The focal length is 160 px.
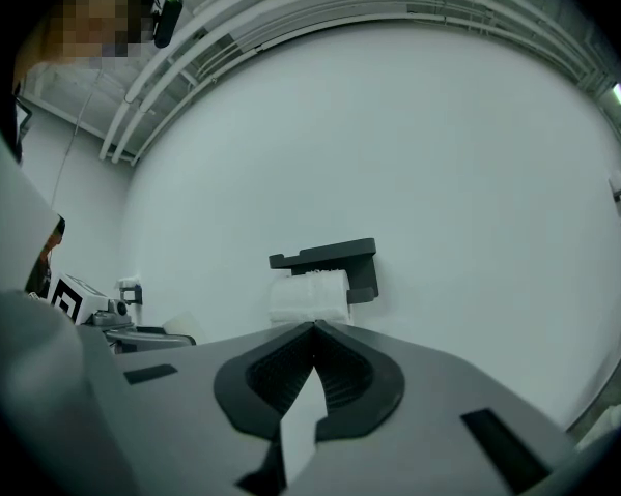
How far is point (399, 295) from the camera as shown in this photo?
26.8 centimetres

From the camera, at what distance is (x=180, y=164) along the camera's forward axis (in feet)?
1.957

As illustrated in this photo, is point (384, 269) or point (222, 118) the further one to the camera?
point (222, 118)

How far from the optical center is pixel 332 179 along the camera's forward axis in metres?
0.338

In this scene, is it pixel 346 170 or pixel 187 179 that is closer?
pixel 346 170

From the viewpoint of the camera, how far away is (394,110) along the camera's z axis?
12.16 inches

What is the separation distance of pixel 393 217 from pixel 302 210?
197 mm

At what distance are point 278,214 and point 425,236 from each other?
0.326 meters

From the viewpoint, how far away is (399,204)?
0.287m

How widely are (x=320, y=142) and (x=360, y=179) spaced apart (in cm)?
15.7

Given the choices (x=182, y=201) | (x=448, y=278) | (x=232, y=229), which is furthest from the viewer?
(x=182, y=201)

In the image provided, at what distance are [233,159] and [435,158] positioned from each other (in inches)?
23.06

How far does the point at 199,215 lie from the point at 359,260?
0.526 m

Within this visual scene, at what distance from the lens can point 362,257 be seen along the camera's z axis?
0.291m

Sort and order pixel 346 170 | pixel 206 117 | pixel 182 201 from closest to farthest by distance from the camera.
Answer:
1. pixel 346 170
2. pixel 182 201
3. pixel 206 117

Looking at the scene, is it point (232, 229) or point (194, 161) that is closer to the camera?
point (232, 229)

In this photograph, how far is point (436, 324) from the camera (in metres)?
0.237

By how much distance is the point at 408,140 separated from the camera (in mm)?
291

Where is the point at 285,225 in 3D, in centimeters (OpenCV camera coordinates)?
(-5.8, -5.3, 35.9)

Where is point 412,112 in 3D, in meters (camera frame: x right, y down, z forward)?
(0.275, -0.368, 0.293)

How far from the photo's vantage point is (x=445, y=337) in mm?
227

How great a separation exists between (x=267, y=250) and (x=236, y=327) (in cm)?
22.5

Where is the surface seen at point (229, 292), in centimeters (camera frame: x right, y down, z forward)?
(-21.7, 12.0, 38.9)
